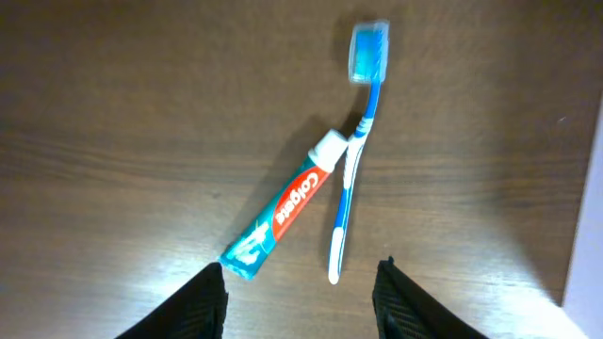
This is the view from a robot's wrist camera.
Prompt: How far do I shift left or right to line up with the toothbrush?
1: 4.3 cm right
2: 4.3 cm left
Response: 1: 4.3 cm right

Prompt: How far do I shift left or right to line up with the toothpaste tube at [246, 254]?
1: 4.4 cm right
2: 4.4 cm left
Response: 2: 4.4 cm left

Prompt: Is the gripper going to be short of the toothbrush even after moving 6 cm in the direction it points?
1: Yes
2: No
Response: 1: Yes

Prompt: Tell me whether the jaws would still fall short of the toothpaste tube once pushed 26 cm along their axis.
1: No
2: Yes
Response: 1: No

Prompt: Tool frame: the toothbrush's up/down offset from the tool axis?
1: 4.7 cm up
2: 4.7 cm down
Response: 1: 4.7 cm up

